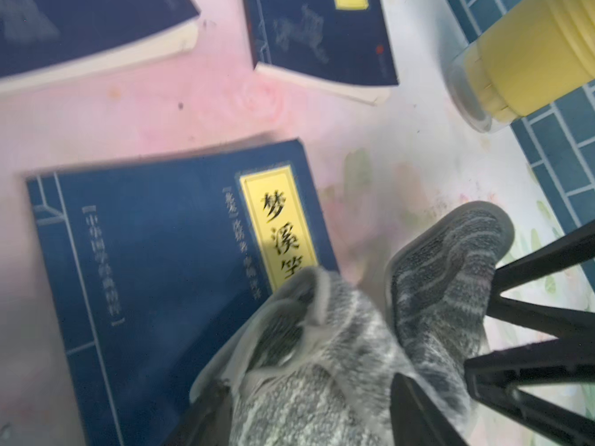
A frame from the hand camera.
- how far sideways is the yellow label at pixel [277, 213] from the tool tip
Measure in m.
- Left 0.019 metres.
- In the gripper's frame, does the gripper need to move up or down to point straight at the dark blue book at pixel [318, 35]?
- Up.
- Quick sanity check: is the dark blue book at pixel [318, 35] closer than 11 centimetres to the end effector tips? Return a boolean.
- False
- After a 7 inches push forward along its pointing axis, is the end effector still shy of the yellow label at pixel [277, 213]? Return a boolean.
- False
